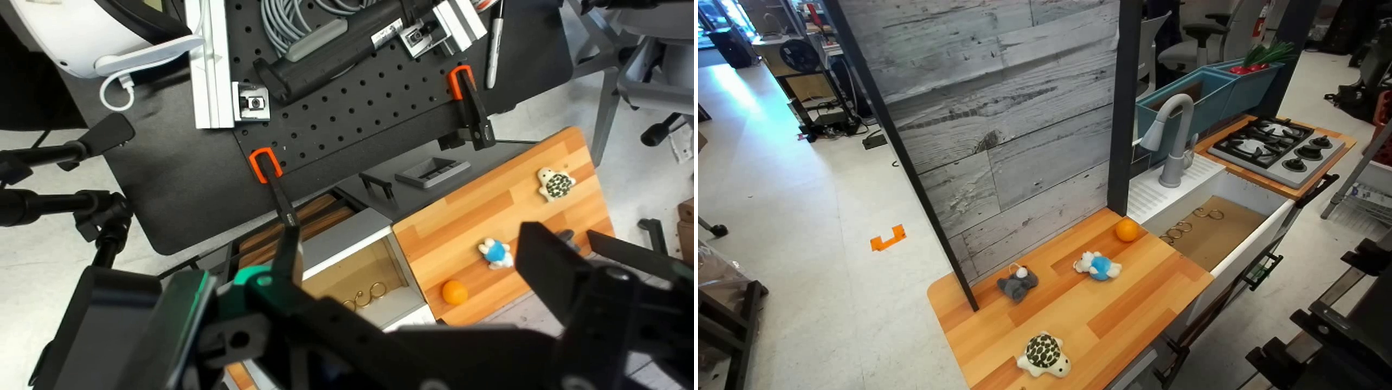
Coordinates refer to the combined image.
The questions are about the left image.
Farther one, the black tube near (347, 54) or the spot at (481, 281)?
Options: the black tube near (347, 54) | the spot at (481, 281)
the spot at (481, 281)
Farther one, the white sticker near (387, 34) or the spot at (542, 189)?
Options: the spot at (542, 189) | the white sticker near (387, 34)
the spot at (542, 189)
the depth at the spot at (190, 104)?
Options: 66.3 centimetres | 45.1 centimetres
45.1 centimetres
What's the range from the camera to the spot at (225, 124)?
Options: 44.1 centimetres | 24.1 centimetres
44.1 centimetres
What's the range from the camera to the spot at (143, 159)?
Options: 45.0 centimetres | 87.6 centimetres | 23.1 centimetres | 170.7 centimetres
45.0 centimetres
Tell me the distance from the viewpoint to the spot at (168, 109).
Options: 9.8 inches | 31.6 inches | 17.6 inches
17.6 inches
